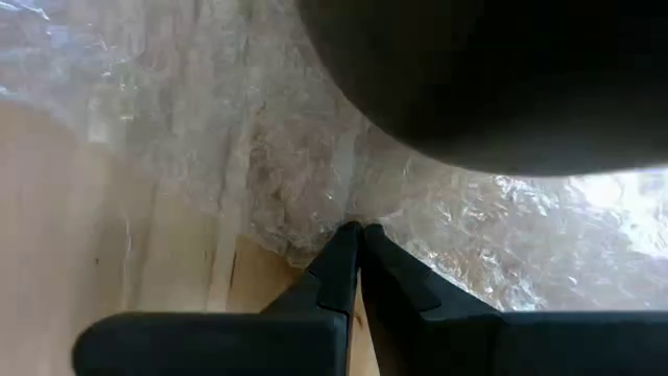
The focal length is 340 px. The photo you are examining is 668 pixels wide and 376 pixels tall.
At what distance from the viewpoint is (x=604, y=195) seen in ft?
0.31

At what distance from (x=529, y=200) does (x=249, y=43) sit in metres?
0.08

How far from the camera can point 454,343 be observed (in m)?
0.04

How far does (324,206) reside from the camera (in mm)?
88

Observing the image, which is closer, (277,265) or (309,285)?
(309,285)

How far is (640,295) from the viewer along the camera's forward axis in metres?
0.10

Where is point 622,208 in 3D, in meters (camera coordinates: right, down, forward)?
(0.082, 0.005, 0.096)

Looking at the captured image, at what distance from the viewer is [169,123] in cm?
7.7

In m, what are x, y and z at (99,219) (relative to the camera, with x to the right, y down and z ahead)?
(-0.053, 0.007, 0.076)

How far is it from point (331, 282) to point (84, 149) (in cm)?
6.2

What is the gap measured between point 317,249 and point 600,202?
81 millimetres

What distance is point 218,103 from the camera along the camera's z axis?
3.12 inches

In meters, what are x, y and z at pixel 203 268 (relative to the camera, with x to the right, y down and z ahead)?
(-0.032, 0.019, 0.082)

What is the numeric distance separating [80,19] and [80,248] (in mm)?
50

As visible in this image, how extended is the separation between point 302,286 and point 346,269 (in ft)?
0.03

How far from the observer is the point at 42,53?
0.231 ft

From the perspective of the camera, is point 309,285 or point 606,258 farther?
point 606,258

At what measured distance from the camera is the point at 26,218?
7.2 centimetres

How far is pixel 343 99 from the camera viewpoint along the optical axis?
0.09 meters

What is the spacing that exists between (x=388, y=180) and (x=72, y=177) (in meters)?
0.07

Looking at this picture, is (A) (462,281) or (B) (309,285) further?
(A) (462,281)
